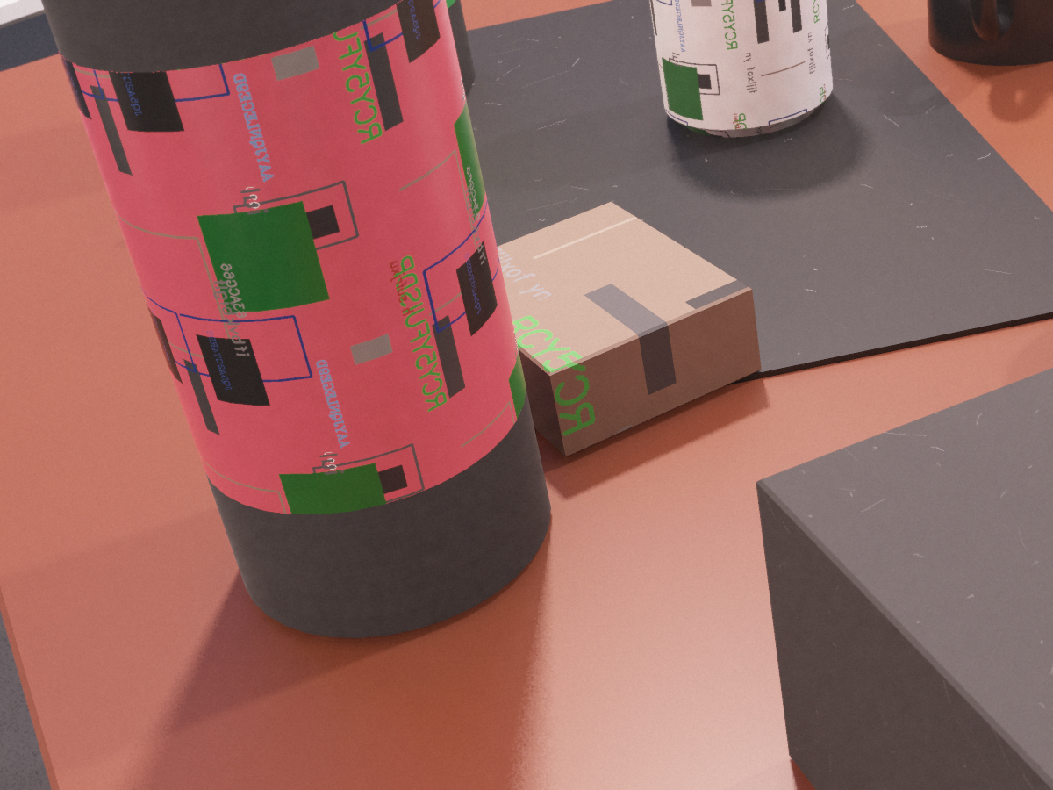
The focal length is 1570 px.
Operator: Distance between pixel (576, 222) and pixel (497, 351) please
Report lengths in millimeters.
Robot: 138 mm
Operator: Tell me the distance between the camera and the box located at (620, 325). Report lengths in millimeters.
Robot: 456 mm
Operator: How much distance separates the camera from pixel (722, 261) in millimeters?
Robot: 540 mm
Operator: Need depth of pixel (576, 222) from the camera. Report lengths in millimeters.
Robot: 518 mm
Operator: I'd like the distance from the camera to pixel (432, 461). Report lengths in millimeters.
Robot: 382 mm
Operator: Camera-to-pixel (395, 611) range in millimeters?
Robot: 400 mm
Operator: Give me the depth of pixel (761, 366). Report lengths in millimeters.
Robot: 479 mm
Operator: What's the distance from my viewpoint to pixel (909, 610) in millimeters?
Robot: 268 mm
